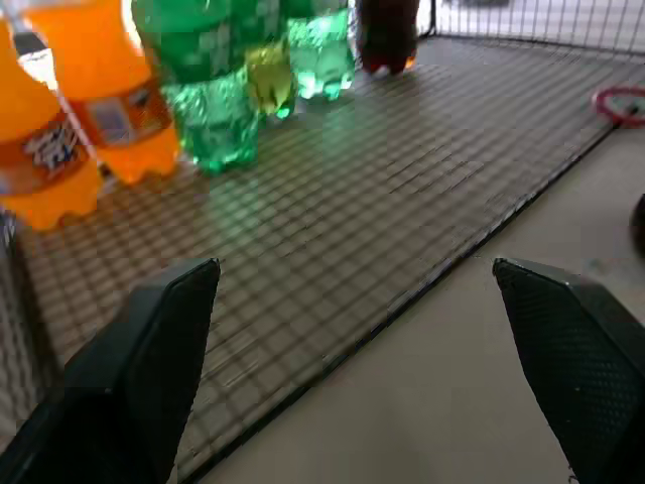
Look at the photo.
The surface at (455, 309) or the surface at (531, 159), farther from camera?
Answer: The surface at (531, 159).
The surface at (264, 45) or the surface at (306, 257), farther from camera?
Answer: The surface at (264, 45).
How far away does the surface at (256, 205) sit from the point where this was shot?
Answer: Roughly 27.2 cm.
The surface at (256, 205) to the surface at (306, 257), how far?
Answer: Roughly 6.9 cm.
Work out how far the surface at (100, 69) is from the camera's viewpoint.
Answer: Roughly 23.3 cm.
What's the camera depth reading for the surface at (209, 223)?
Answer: Roughly 26.3 cm.
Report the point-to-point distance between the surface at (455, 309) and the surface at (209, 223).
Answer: Roughly 16.4 cm.
